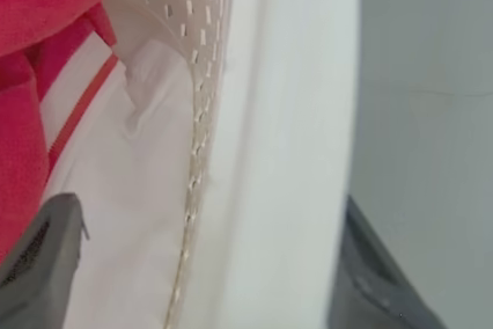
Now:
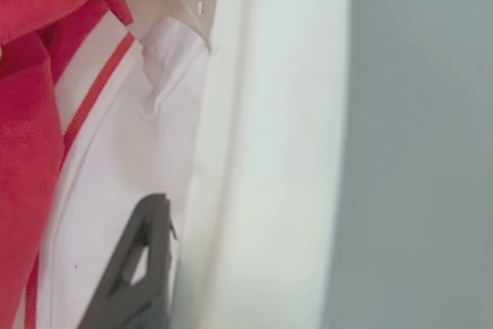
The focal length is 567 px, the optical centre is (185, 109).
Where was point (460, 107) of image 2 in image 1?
out of view
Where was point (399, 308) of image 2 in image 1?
out of view
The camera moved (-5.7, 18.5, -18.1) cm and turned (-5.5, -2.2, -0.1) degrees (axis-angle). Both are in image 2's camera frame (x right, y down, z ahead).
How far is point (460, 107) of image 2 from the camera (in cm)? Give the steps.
Same point in image 1: out of view, so can't triangulate
Depth by eye: about 35.7 cm
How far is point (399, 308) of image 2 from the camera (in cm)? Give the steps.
Same point in image 1: out of view, so can't triangulate
Depth by eye: about 34.1 cm
